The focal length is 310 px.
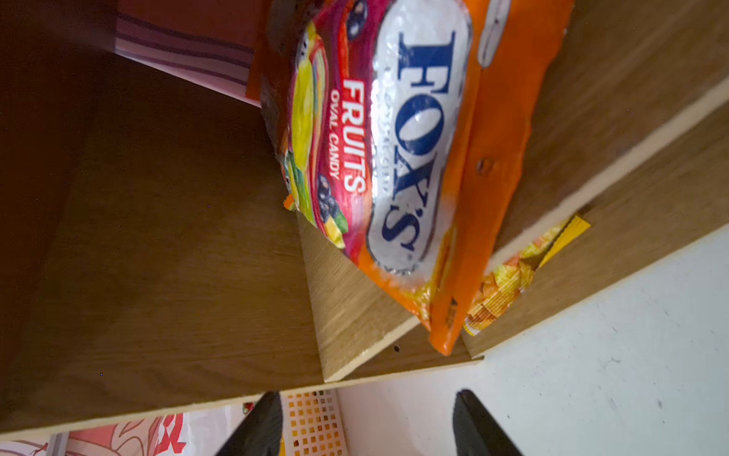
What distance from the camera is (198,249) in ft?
0.642

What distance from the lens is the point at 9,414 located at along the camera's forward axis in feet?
0.388

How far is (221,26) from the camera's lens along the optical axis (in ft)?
0.859

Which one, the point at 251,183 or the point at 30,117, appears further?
the point at 251,183

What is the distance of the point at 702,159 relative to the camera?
6.95 inches

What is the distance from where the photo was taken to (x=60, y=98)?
0.162m

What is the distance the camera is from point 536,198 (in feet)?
0.334

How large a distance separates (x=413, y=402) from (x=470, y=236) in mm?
305

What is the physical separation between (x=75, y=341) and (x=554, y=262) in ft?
0.950

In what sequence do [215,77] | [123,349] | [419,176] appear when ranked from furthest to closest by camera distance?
[215,77] → [123,349] → [419,176]

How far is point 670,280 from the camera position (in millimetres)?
196

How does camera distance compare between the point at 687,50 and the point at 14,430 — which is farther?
the point at 14,430

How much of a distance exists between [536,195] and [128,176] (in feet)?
0.751

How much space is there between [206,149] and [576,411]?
338 millimetres

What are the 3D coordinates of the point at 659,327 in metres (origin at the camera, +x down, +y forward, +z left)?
(0.060, 0.197, -0.190)

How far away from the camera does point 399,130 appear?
12.3cm

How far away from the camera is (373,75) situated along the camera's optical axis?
0.116 meters

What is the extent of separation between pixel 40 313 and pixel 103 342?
0.028 m

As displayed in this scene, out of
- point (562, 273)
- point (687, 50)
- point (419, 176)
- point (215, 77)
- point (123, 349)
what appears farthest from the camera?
point (215, 77)

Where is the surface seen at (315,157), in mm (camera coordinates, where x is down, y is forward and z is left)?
(-33, 154, 25)

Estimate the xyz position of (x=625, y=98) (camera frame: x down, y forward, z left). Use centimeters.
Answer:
(-3.3, 8.5, -7.2)

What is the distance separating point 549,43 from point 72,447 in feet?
3.416

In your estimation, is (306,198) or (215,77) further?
(215,77)
